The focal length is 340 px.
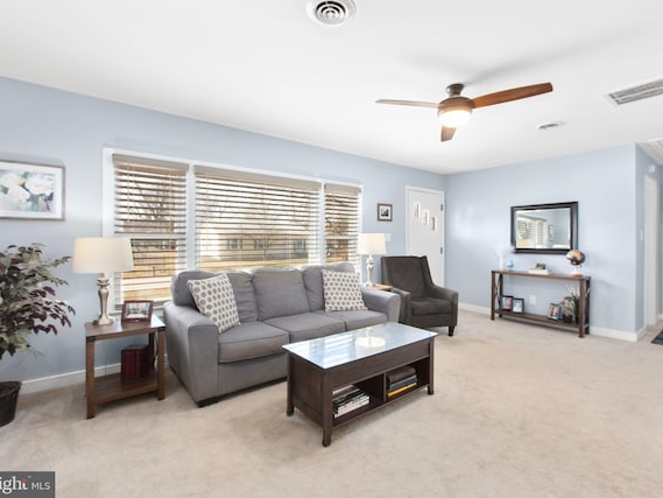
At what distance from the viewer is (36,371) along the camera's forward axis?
275 centimetres

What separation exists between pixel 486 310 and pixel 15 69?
604 cm

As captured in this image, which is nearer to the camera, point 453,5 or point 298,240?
point 453,5

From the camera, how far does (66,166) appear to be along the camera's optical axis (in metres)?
2.82

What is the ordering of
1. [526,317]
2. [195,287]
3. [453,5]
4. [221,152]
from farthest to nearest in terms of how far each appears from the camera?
[526,317], [221,152], [195,287], [453,5]

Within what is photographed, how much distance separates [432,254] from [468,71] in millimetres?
3739

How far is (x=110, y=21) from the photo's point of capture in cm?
192

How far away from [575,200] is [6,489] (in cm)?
587

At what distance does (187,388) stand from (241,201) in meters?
1.90

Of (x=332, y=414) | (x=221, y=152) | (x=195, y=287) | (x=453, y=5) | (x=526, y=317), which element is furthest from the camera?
(x=526, y=317)

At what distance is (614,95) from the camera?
260 cm

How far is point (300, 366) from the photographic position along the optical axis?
2255mm

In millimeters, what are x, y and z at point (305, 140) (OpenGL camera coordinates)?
(-296, 1294, -4027)

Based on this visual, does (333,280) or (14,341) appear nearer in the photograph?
(14,341)

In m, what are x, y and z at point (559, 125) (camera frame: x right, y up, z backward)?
(2.33, 1.26, -3.31)

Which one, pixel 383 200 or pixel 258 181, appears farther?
pixel 383 200

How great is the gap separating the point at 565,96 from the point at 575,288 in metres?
2.82

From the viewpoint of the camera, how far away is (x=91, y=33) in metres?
2.04

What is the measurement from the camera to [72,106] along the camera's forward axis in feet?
9.34

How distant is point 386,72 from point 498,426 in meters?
2.51

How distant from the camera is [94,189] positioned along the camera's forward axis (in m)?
2.93

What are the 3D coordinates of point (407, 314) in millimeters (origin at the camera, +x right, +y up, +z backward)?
(940, -801, -4084)

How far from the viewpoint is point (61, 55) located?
7.54 ft
